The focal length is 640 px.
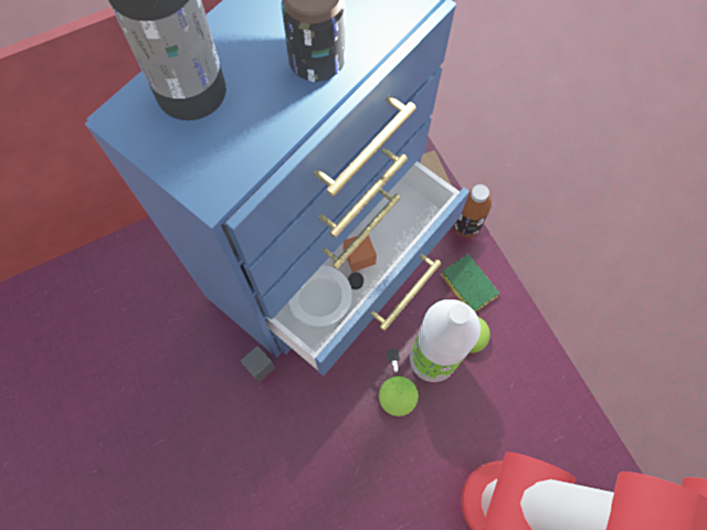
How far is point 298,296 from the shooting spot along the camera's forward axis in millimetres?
1110

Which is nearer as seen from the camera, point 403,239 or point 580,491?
point 580,491

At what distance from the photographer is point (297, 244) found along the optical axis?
84.5cm

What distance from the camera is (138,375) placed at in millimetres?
1195

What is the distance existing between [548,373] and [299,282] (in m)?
0.535

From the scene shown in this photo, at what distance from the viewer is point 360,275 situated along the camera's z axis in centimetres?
110.9

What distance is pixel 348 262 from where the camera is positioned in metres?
1.126

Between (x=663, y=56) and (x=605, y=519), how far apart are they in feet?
6.587

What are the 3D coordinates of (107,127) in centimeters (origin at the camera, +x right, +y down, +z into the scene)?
(-26.0, -14.5, 67.7)

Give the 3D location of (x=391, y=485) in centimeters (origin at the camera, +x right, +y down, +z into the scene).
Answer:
(6.7, 38.9, 113.1)

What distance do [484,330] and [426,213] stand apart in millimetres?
238

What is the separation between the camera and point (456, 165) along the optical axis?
6.969 ft

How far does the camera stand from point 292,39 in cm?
64.0

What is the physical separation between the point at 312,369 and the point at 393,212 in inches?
12.99

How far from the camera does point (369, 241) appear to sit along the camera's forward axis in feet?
3.608

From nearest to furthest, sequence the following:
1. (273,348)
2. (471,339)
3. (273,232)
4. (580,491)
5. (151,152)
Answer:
(151,152) < (273,232) < (580,491) < (471,339) < (273,348)

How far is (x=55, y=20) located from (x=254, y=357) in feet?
5.955

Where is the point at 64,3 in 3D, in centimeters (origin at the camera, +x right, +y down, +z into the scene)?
(-105.8, -95.7, 234.7)

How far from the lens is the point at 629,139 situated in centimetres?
216.2

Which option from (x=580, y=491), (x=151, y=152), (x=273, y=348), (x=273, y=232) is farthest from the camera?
(x=273, y=348)

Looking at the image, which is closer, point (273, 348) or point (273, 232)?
point (273, 232)

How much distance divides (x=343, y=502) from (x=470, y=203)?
584mm

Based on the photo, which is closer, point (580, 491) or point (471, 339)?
point (580, 491)
